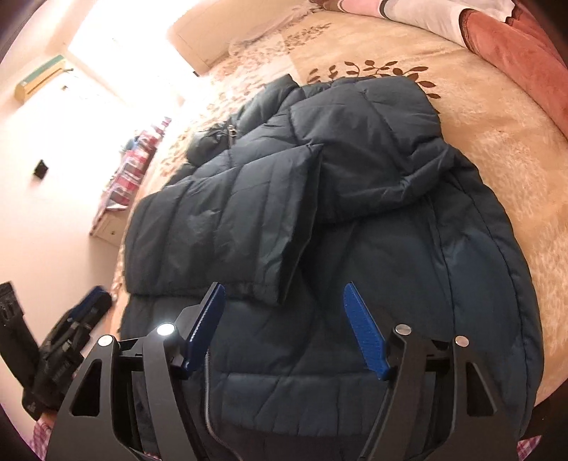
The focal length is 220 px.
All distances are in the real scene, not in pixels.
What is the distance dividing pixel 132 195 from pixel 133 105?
1.701 meters

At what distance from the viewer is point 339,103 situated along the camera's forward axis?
19.7 centimetres

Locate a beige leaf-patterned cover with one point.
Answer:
[479,117]

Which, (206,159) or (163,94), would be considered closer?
(206,159)

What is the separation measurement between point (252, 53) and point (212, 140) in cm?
84.0

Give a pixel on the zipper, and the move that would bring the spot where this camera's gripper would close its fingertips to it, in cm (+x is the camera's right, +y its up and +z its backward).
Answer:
(207, 408), offset (-7.0, -12.7, -1.6)

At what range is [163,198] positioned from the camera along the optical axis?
295mm

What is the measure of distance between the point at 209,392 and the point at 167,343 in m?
0.142

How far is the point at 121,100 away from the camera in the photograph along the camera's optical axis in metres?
1.803

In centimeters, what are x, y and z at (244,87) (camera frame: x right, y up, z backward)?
(-11.1, 42.9, -54.0)

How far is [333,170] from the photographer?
177 mm

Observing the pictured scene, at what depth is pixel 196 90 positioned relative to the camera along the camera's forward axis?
3.487 ft

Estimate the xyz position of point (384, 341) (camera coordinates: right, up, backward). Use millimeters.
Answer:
(37, -40, -66)

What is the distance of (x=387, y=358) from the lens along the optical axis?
2.38 inches

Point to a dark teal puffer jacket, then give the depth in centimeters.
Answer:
[355,220], 16.7 centimeters

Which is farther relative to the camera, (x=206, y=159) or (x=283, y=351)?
(x=206, y=159)

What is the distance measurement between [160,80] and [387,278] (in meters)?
3.935

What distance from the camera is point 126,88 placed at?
6.130 feet

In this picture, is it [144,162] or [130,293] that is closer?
[130,293]

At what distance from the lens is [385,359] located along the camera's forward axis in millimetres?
61
